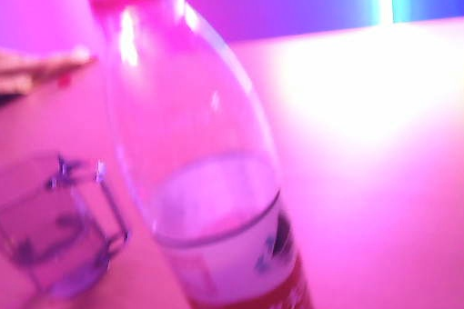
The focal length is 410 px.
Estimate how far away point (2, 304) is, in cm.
37.6
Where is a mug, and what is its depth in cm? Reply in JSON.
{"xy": [44, 221], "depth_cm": 31.4}
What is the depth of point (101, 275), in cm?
36.4
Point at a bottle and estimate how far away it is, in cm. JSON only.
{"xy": [212, 204], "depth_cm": 15.1}
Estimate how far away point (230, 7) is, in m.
1.975
